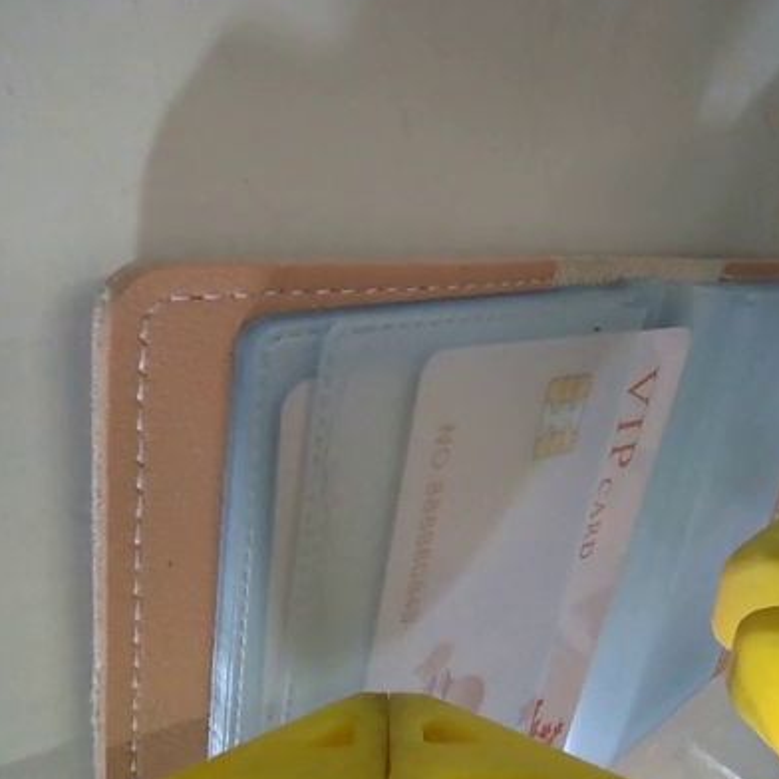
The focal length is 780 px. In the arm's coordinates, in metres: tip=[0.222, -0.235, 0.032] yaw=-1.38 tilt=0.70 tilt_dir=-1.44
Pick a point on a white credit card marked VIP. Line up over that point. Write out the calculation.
White credit card marked VIP: at (505, 505)
Going straight down, the gripper lands at: (339, 688)
Error right in the picture: about 0.030 m
Error up in the picture: about 0.016 m
Picture right, in the arm's axes = (cos(yaw), sin(yaw)) = (cos(-1.38), sin(-1.38)) = (0.190, -0.982)
Picture up, in the arm's axes = (-sin(yaw), cos(yaw)) = (0.982, 0.190)
Move = error right * picture right + error up * picture up = 0.030 * (0.190, -0.982) + 0.016 * (0.982, 0.190) = (0.021, -0.026) m
New position = tip + move = (0.222, -0.235) + (0.021, -0.026) = (0.243, -0.261) m
Length of the move = sqrt(0.021^2 + (-0.026)^2) = 0.033 m
Lined up before moving (within 0.02 m)? 0.033 >= 0.02, so no
